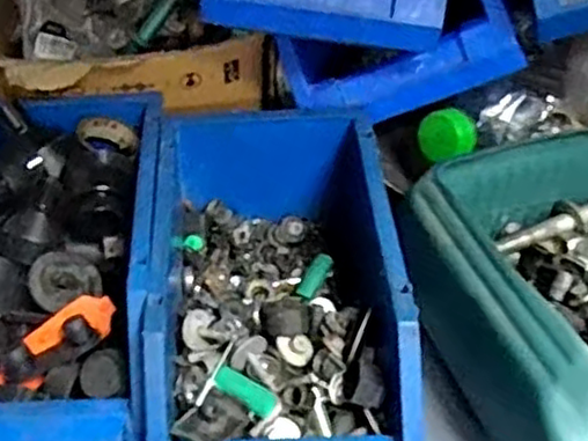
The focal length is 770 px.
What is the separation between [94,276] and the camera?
52.2 cm

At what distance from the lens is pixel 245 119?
1.841 ft

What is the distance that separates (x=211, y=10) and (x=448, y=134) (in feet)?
0.612

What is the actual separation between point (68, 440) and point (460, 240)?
0.253 metres

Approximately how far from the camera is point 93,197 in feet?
1.638

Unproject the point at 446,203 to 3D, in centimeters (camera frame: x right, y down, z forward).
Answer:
(9.1, -1.1, 48.0)

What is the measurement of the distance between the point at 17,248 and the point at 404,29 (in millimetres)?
292

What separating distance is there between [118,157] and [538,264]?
0.300 metres

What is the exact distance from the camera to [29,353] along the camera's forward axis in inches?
18.64

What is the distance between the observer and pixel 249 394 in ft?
1.486

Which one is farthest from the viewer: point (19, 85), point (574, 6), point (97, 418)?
point (19, 85)

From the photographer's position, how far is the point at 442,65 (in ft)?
1.743

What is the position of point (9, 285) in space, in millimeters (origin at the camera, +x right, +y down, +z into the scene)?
(-191, 44, 509)

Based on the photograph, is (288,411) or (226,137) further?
(226,137)

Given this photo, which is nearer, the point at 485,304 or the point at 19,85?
the point at 485,304

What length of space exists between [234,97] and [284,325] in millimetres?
198

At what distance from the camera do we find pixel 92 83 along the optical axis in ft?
1.760

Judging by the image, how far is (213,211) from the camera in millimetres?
585

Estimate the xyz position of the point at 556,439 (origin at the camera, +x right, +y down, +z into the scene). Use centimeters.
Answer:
(12.7, 10.6, 40.6)

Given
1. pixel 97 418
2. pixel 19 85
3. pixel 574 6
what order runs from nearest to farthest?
pixel 97 418, pixel 574 6, pixel 19 85

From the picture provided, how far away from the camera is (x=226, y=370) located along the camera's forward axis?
459mm

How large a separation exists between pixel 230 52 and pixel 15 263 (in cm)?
21.5

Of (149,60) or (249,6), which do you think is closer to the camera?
(249,6)
